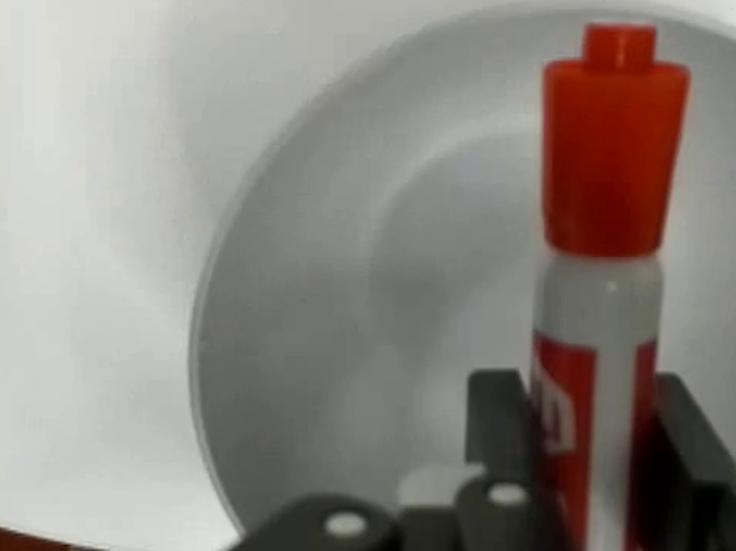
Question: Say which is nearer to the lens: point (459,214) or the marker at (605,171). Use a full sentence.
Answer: Of point (459,214) and the marker at (605,171), the lower depth value goes to the marker at (605,171).

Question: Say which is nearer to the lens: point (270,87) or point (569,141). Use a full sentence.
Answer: Of point (270,87) and point (569,141), the lower depth value goes to point (569,141).

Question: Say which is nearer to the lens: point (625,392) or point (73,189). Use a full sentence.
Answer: Of point (625,392) and point (73,189), the lower depth value goes to point (625,392).

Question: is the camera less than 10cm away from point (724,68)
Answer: no

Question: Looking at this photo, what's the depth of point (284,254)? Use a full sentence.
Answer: The distance between the lens and point (284,254) is 28.8cm.

